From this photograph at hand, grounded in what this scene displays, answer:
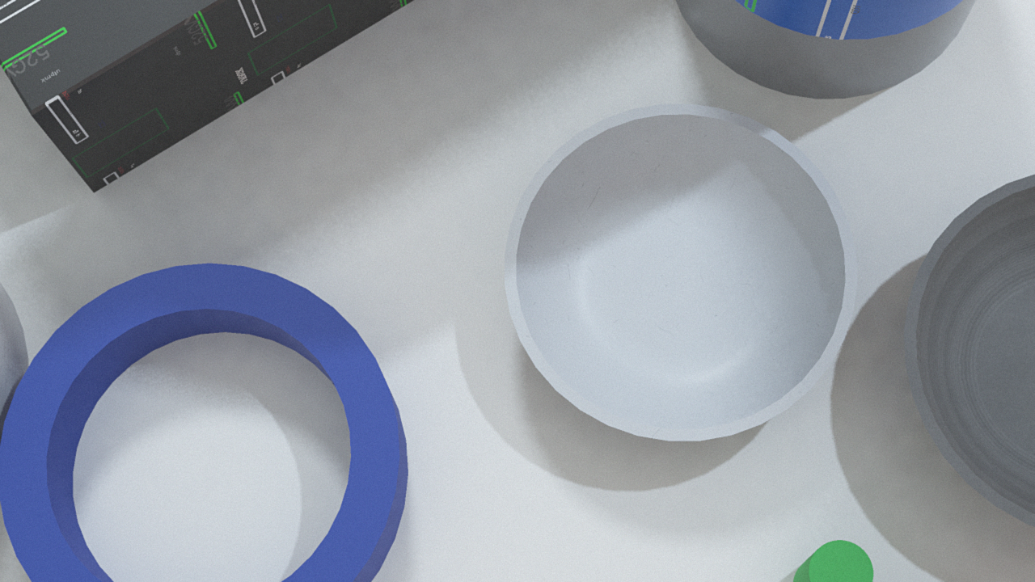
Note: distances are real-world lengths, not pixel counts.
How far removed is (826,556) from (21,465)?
19.9 cm

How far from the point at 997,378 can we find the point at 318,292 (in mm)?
180

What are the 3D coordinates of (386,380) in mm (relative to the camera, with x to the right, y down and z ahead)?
(-35, 24, 461)

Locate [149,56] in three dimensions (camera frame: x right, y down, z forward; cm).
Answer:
(-9.1, -5.8, 43.1)

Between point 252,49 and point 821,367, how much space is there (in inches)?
6.66

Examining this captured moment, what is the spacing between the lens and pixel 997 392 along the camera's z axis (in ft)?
1.481

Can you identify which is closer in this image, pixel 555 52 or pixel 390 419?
pixel 390 419

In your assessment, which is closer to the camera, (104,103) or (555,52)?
(104,103)

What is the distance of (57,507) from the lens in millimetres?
437

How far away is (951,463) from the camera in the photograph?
423 millimetres

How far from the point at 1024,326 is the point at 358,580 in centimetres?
18.5

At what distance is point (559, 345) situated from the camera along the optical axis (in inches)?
17.71

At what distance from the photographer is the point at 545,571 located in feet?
1.464

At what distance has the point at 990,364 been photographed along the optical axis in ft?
1.488

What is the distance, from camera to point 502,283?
1.534ft

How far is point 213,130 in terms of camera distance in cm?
48.2
